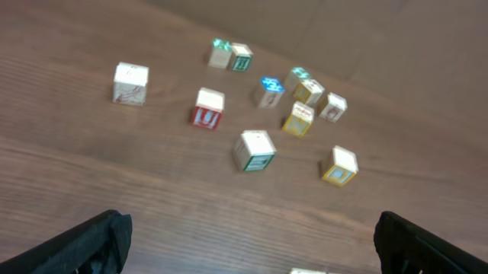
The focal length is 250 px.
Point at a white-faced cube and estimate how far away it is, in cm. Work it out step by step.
Pixel: (270, 90)
Edges: (261, 107), (276, 78)
Span in pixels = √((276 − 261)² + (107 − 78)²) = 33 px
Real span ≈ 4.7 cm
Distance from the camera = focal length × real span ÷ span in pixels = 250 × 4.7 ÷ 33 = 35.6 cm
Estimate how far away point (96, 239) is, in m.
0.081
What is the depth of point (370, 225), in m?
0.275
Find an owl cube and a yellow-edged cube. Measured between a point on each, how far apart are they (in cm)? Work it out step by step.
Owl cube: pixel (209, 109), depth ≈ 26.8 cm
Yellow-edged cube: pixel (300, 119), depth ≈ 32.8 cm
Offset in the image plane ≈ 11.2 cm
Depth offset = 32.8 − 26.8 = 6.0 cm
Distance = √(offset in the image plane² + depth offset²) = √(11.2² + 6.0²) = 12.7 cm
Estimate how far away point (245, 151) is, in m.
0.255
